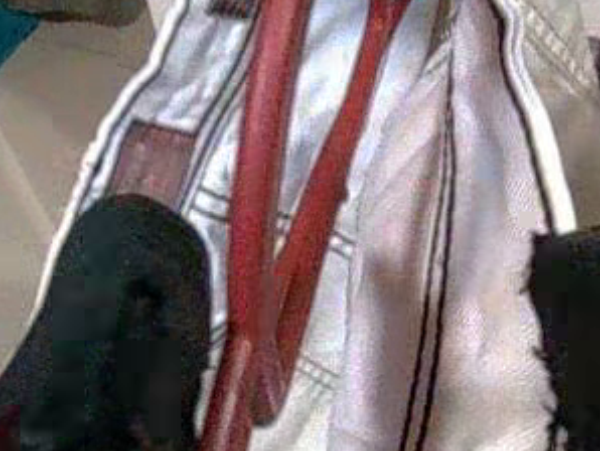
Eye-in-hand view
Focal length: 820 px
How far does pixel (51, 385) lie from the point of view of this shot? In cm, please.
6.5 cm
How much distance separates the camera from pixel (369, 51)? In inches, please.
7.2 in
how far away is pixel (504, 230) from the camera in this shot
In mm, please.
128 mm
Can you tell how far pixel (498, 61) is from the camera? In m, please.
0.137 m
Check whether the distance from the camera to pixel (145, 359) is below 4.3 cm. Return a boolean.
false
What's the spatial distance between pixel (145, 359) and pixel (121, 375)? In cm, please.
0.4 cm
